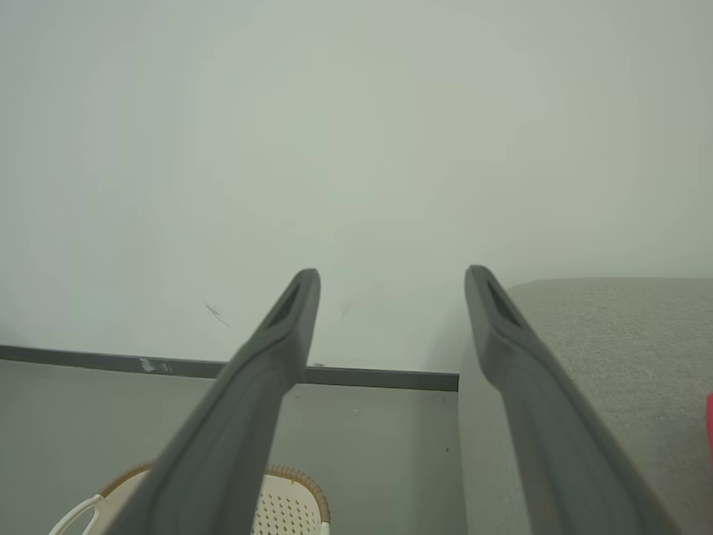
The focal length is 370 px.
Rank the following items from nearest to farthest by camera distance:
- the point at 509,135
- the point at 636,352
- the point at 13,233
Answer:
the point at 636,352
the point at 509,135
the point at 13,233

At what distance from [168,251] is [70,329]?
37.9 cm

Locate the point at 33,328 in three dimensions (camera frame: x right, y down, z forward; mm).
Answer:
(-734, 138, 852)

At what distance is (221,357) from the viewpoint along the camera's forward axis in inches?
31.17

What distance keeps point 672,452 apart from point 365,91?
1.531 feet

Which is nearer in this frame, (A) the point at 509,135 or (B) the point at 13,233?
(A) the point at 509,135

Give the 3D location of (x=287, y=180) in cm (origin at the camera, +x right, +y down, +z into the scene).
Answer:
(-10.2, -13.0, 55.5)

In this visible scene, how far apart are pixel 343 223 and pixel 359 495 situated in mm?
426

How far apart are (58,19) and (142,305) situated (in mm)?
485

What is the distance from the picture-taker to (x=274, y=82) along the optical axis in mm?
486

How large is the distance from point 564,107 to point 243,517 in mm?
519

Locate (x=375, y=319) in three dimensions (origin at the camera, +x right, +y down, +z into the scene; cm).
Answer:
(3.6, 9.5, 66.7)

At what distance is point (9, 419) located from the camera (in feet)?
2.49

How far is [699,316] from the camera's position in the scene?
328mm

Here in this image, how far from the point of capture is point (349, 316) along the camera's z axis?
0.67 m

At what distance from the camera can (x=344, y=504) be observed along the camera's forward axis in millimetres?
566

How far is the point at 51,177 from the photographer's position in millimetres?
630

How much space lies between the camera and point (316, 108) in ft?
1.62

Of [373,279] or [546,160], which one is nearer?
[546,160]

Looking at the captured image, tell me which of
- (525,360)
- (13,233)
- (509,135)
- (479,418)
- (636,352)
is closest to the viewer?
(525,360)

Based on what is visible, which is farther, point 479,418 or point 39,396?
point 39,396

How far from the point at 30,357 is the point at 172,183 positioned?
678mm

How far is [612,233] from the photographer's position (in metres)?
0.50
